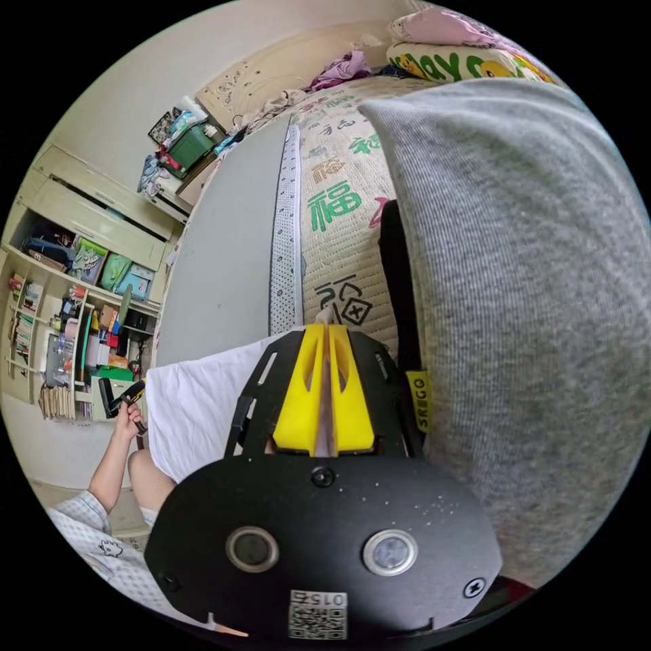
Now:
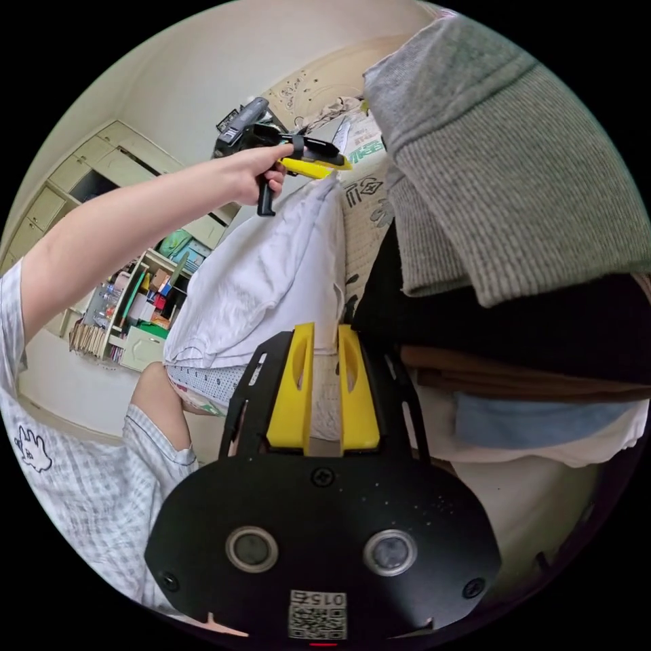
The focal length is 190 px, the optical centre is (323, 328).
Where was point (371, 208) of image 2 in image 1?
hidden
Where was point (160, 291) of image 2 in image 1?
[110, 329]
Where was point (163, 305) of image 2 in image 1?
[116, 342]
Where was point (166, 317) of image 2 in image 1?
[122, 355]
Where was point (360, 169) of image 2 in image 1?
[333, 251]
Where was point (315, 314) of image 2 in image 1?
hidden
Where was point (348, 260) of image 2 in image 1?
hidden
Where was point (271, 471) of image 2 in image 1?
on the gripper
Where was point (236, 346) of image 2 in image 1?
hidden
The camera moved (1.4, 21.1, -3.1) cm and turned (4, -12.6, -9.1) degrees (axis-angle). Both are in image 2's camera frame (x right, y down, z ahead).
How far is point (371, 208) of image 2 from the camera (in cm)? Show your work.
In image 1: hidden, so can't triangulate
Estimated depth ≈ 21.8 cm
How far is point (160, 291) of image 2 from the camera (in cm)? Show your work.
In image 1: (110, 329)
Lens distortion: too large to triangulate
Estimated depth ≈ 160.4 cm
